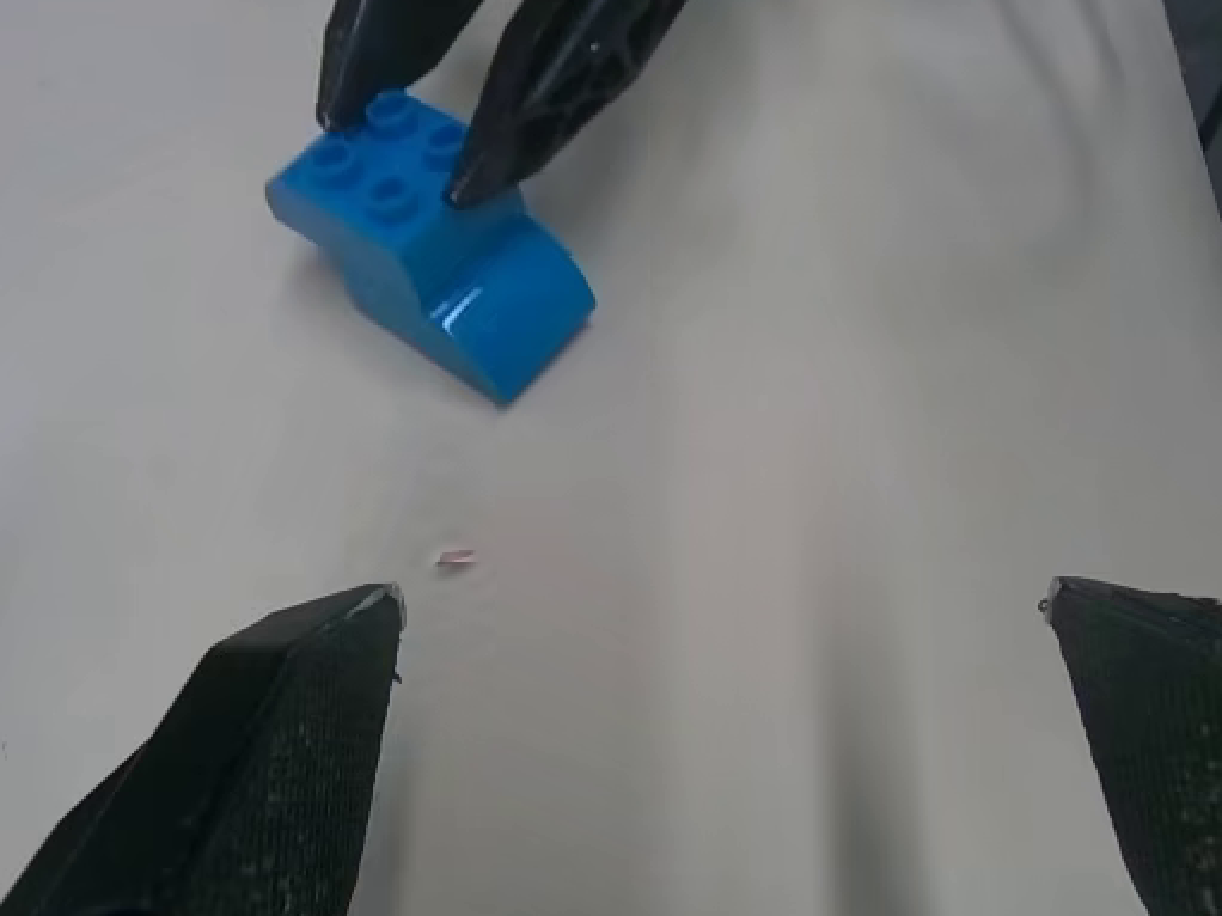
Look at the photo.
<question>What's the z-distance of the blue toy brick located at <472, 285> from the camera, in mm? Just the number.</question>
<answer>177</answer>
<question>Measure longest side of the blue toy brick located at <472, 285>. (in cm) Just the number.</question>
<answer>5.8</answer>
